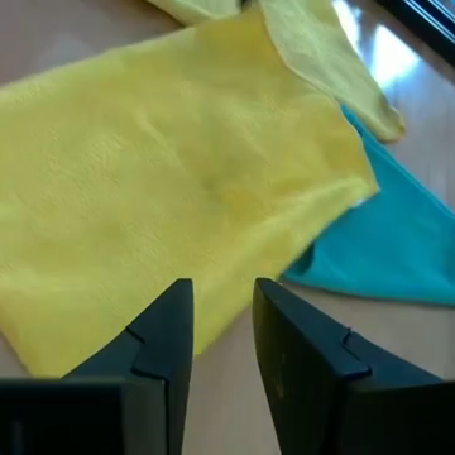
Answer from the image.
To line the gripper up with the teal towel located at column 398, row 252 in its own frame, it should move 17 cm to the right and 8 cm down.
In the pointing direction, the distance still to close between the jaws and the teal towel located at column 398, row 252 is 21 cm.
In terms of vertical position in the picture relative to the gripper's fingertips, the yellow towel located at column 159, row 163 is further up.
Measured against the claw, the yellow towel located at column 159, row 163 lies left.
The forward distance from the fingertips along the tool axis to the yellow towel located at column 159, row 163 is 17 cm.
